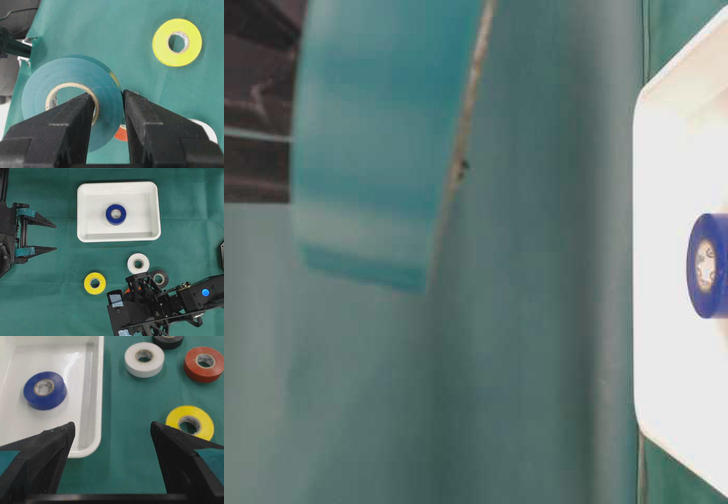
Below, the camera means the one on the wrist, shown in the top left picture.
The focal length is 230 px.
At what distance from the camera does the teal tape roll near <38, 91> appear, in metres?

Approximately 0.145 m

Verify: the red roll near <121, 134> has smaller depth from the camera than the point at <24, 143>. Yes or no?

No

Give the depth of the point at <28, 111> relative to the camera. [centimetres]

Approximately 14.9 cm

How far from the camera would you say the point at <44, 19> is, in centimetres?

Approximately 36.3 cm

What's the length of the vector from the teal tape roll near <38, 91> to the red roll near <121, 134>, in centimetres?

Approximately 23.4 cm

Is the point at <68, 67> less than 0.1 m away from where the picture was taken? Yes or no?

No

